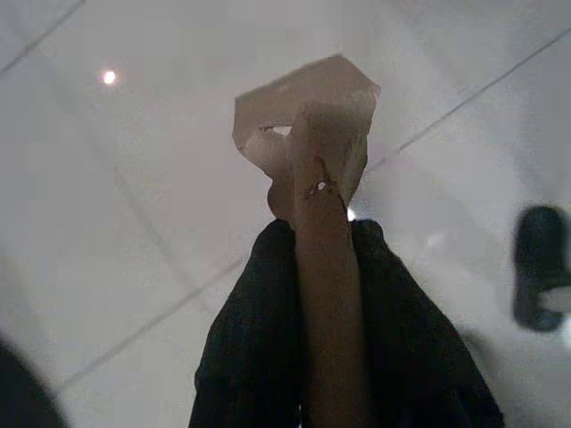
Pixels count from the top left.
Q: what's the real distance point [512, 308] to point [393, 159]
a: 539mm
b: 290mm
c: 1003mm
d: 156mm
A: b
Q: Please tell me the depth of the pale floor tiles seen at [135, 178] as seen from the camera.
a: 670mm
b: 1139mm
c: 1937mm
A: a
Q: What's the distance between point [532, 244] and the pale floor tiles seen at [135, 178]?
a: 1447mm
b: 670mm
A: b
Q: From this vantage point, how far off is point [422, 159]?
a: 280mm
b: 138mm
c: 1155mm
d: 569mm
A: d
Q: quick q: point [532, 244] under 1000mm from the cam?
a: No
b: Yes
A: b
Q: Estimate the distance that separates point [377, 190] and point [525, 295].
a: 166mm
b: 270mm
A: b
